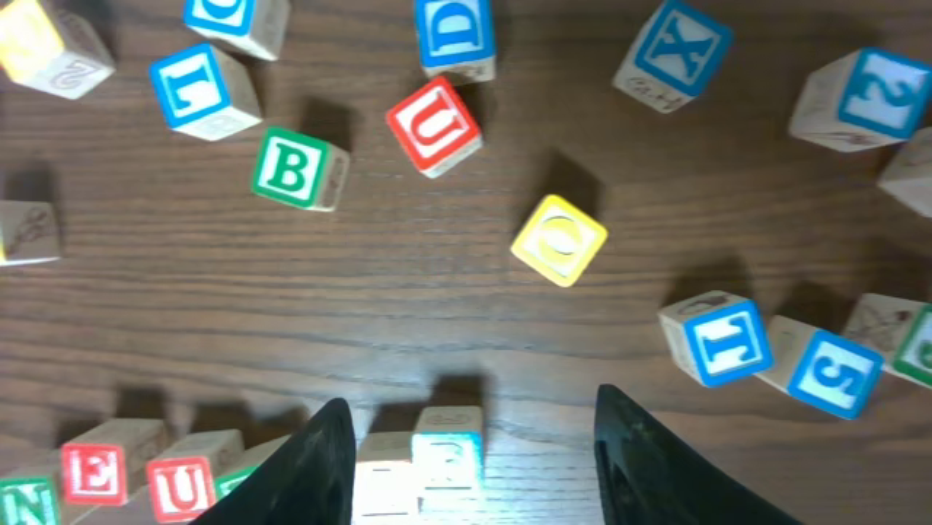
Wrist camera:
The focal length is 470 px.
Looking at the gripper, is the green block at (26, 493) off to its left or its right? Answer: left
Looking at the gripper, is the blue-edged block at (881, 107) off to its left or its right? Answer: right
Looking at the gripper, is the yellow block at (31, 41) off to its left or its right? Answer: left
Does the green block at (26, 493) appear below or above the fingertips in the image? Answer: below
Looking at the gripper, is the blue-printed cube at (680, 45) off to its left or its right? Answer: right
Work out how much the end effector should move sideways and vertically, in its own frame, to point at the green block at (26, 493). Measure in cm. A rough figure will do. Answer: 21 left; 12 down
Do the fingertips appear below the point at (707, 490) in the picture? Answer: no
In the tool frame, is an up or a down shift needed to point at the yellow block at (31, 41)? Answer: up
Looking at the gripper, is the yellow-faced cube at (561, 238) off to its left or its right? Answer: right
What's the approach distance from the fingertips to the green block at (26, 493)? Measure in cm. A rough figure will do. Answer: 8
